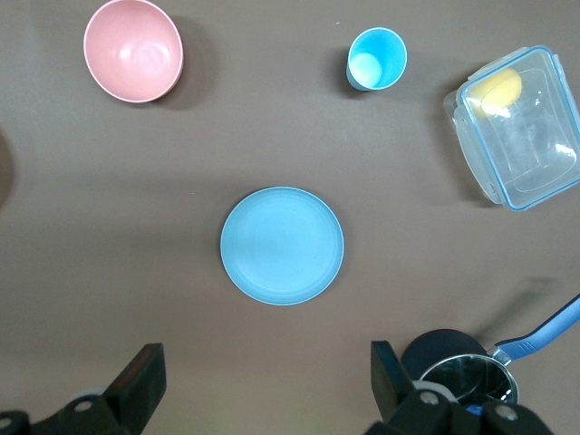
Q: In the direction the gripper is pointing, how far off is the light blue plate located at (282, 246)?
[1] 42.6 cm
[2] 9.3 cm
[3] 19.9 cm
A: [1] 42.6 cm
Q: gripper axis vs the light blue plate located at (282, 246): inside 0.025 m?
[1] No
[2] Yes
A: [1] No
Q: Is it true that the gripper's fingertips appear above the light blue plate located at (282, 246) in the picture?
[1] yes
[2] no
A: [2] no
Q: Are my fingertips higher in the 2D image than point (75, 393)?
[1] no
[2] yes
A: [2] yes
